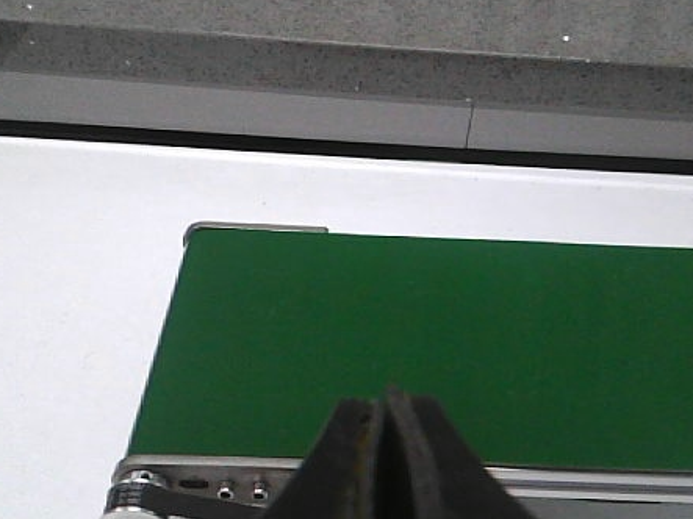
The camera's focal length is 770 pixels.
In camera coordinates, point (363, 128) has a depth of 60 cm.
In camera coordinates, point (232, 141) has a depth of 62 cm.
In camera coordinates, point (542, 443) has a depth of 33 cm.
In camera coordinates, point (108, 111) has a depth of 61 cm.
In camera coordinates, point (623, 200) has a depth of 58 cm.
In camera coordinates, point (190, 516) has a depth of 31 cm.
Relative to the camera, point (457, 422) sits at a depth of 34 cm.
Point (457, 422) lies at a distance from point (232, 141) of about 35 cm.
